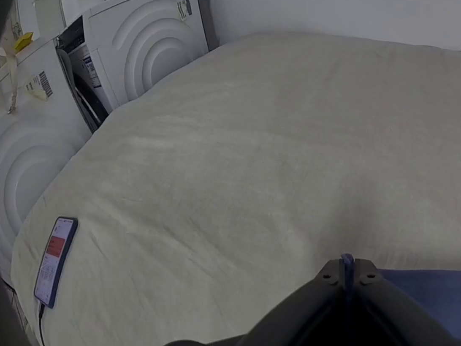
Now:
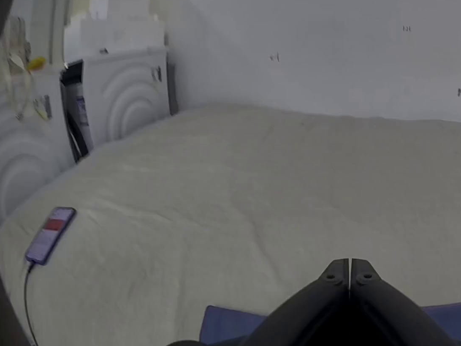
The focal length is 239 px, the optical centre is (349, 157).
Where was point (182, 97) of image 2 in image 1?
[222, 29]
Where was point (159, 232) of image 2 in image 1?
[173, 275]
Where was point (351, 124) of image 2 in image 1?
[442, 59]
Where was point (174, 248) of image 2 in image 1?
[197, 312]
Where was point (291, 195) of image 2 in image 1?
[388, 196]
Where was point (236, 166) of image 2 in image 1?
[291, 131]
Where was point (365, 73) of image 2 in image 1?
out of view
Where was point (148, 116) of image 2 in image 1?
[180, 58]
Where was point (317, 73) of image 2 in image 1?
out of view
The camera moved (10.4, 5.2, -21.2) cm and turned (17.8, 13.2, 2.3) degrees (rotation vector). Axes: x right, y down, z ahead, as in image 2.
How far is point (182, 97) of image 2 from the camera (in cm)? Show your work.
In image 1: (222, 29)
Lens distortion: too large to triangulate
Depth by eye ~ 115.5 cm
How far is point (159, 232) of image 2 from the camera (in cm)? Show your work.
In image 1: (173, 275)
Lens distortion: too large to triangulate
Depth by eye ~ 30.7 cm
